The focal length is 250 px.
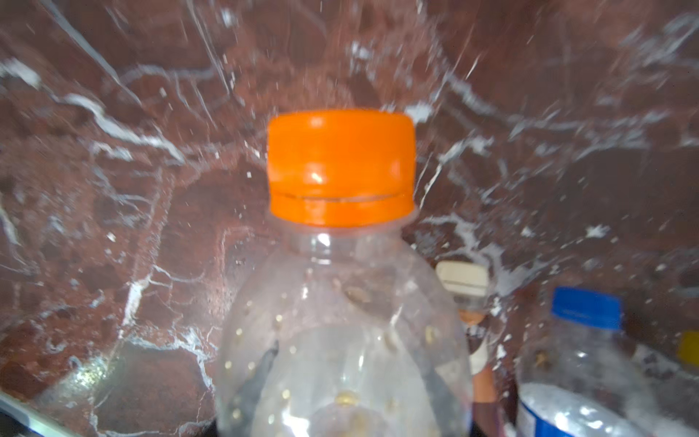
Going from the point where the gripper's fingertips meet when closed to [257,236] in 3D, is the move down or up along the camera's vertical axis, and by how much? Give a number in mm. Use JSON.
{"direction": "up", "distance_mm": 38}

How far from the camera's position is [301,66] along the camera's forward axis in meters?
0.199

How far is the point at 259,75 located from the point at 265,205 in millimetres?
100

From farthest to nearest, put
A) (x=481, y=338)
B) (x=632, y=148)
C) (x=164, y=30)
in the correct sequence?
1. (x=164, y=30)
2. (x=632, y=148)
3. (x=481, y=338)

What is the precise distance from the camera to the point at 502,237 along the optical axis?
18.8cm

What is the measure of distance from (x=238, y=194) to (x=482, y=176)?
0.635 ft

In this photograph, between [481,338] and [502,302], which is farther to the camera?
[502,302]

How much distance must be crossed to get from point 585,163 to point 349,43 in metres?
0.201

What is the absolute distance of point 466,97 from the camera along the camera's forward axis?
19.2 cm

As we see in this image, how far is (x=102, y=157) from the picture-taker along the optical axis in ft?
0.678

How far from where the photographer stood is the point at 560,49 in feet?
0.620

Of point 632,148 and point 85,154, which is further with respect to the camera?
point 85,154

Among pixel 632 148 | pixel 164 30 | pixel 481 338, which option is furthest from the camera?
pixel 164 30

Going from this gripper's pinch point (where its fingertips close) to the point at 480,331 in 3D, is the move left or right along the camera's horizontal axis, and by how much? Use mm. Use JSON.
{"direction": "right", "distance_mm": 88}

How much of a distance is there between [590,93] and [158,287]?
0.367 metres

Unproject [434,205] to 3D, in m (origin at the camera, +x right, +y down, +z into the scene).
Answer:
(0.073, -0.010, 0.191)

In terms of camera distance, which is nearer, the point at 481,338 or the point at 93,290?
the point at 481,338

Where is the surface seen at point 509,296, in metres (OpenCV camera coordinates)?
(0.129, 0.055, 0.187)

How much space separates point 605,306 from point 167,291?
30.0 cm

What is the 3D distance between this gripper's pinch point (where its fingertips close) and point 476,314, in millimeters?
105

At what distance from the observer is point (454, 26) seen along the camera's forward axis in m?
0.194

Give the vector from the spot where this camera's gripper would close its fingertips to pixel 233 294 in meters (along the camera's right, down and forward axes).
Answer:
(-0.084, 0.005, 0.103)

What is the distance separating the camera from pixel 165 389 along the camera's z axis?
0.652 feet

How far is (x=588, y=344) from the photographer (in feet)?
0.480

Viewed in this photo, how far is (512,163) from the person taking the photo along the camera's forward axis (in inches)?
7.44

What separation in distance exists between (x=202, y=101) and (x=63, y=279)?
182mm

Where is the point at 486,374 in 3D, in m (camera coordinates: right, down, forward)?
(0.088, 0.086, 0.147)
